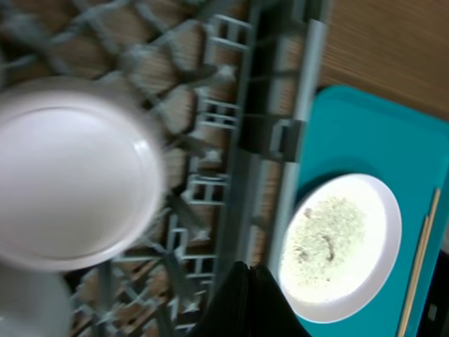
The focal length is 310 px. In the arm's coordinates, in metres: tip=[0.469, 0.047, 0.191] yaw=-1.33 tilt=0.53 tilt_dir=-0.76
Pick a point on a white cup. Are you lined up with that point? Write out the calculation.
White cup: pixel (59, 181)
Spot straight below the gripper: (152, 172)
Offset right in the image ≈ -0.059 m
Offset up in the image ≈ 0.016 m (measured parallel to the ground, though from here the point appears below the landing spot)
Image right, in the arm's axes = (cos(yaw), sin(yaw)) = (cos(-1.33), sin(-1.33)) = (0.238, -0.971)
Image up, in the arm's axes = (-sin(yaw), cos(yaw)) = (0.971, 0.238)
Move = offset right * image right + offset up * image up = -0.059 * (0.238, -0.971) + 0.016 * (0.971, 0.238) = (0.001, 0.061) m
Goal = tip + move = (0.469, 0.047) + (0.001, 0.061) = (0.470, 0.108) m
Distance to move = sqrt(0.001^2 + 0.061^2) = 0.061 m
Lined up (within 0.02 m)? 0.061 >= 0.02, so no
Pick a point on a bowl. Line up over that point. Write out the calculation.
Bowl: pixel (327, 294)
Spot straight below the gripper: (152, 172)
Offset right in the image ≈ 0.206 m
Offset up in the image ≈ -0.172 m
Image right, in the arm's axes = (cos(yaw), sin(yaw)) = (cos(-1.33), sin(-1.33)) = (0.238, -0.971)
Image up, in the arm's axes = (-sin(yaw), cos(yaw)) = (0.971, 0.238)
Move = offset right * image right + offset up * image up = 0.206 * (0.238, -0.971) + (-0.172) * (0.971, 0.238) = (-0.118, -0.241) m
Goal = tip + move = (0.469, 0.047) + (-0.118, -0.241) = (0.351, -0.194) m
Distance to move = sqrt((-0.118)^2 + (-0.241)^2) = 0.268 m
Lined up before the move (within 0.02 m)? 0.268 >= 0.02, so no
